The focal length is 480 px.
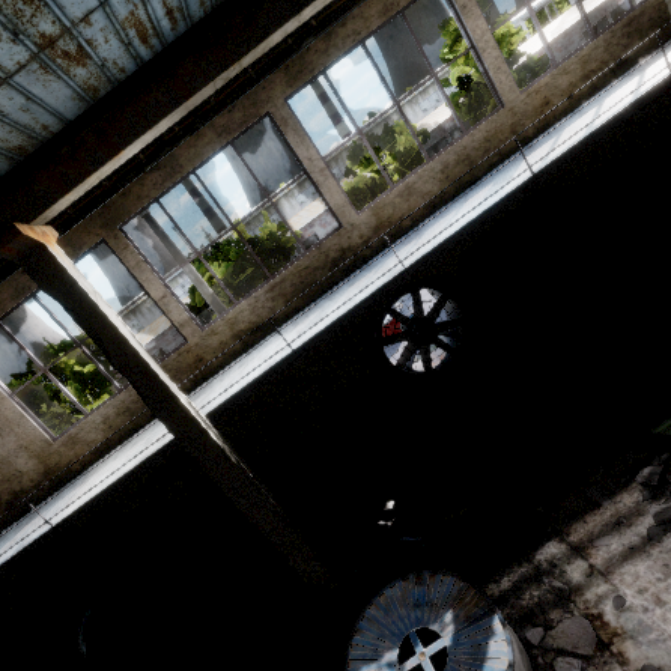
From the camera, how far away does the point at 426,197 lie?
10582 mm

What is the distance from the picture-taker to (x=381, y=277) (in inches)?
341

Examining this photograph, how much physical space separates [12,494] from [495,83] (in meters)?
13.5

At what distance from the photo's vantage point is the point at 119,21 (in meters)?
7.56

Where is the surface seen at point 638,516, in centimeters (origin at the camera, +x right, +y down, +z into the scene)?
(410, 249, 655)

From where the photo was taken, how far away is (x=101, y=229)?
31.2 feet

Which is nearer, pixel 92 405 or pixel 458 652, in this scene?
pixel 458 652

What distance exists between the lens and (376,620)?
598cm

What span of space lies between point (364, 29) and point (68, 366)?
24.0 meters

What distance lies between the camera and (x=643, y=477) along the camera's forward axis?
6879mm

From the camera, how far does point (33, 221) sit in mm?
6592

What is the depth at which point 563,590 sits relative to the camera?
6222 millimetres

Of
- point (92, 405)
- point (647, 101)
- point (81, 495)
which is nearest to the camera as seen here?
point (81, 495)

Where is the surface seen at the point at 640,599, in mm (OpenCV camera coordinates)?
(3589, 3142, 5624)

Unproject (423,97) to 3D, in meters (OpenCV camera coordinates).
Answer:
(8.96, -24.48, 53.13)

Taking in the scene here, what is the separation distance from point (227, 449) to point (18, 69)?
6240mm

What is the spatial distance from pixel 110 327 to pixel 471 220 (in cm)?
594

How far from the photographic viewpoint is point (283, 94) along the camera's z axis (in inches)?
382

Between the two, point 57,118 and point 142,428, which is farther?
point 142,428

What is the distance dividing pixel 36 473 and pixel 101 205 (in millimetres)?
5969

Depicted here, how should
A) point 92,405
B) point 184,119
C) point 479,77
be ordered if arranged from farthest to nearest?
point 479,77, point 92,405, point 184,119

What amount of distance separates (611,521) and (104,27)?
10.2 m

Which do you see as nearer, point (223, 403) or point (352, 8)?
point (223, 403)
